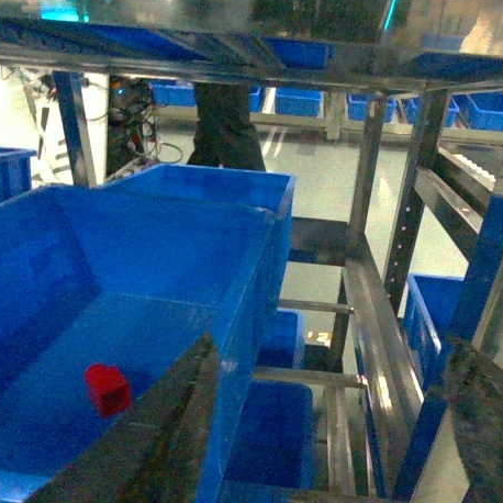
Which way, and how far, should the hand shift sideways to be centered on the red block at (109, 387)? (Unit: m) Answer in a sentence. The left/right gap between the gripper fingers and the red block at (109, 387) measures 0.195m left.
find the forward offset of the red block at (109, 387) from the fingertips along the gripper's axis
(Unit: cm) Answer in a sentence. The gripper's remaining advance to be level with the red block at (109, 387) is 23.8cm.
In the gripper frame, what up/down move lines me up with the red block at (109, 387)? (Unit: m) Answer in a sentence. The up/down move of the end effector in its own frame that lines it up with the red block at (109, 387) is 0.277m down.
